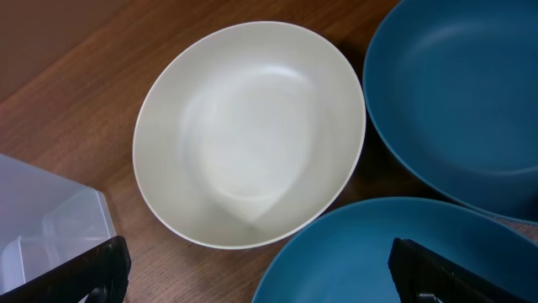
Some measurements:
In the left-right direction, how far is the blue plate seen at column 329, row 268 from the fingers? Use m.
0.048 right
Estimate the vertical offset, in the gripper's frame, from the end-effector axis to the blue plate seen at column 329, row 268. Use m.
0.095 down
